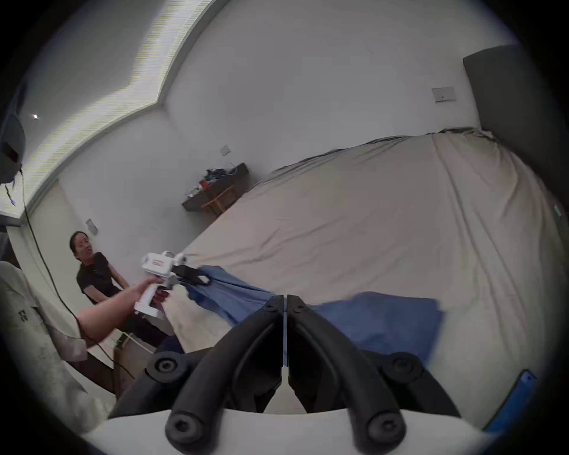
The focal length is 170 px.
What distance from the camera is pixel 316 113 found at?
43.39 inches

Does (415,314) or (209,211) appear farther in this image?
(209,211)

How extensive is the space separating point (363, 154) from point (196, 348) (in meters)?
1.223

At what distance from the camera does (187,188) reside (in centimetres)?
214.9

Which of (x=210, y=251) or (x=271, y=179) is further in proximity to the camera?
(x=271, y=179)

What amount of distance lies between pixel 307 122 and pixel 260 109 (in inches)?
18.08

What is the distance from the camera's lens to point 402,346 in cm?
17.7

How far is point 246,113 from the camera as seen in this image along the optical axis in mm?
1364

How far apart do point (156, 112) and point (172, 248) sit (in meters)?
2.129

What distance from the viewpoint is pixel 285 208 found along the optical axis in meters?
0.798

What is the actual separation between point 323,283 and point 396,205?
0.326 m

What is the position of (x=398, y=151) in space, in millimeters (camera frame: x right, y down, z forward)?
(629, -422, 727)

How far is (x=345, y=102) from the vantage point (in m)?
0.935

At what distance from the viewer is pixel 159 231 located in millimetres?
1881

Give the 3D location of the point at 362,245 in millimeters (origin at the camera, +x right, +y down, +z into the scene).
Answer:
(197, 43, 396)

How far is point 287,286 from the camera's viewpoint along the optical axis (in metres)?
0.407

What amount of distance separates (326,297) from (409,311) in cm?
17.1

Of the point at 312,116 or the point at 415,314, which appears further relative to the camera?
the point at 312,116

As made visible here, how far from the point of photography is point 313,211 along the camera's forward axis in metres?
0.647

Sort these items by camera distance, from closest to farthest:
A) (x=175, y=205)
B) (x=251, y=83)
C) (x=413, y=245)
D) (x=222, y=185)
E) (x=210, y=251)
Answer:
(x=413, y=245), (x=210, y=251), (x=251, y=83), (x=222, y=185), (x=175, y=205)

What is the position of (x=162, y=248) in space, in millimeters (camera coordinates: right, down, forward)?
(-1663, 280, 1909)

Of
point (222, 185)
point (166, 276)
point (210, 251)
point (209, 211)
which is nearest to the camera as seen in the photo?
point (166, 276)

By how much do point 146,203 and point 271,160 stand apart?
1744mm
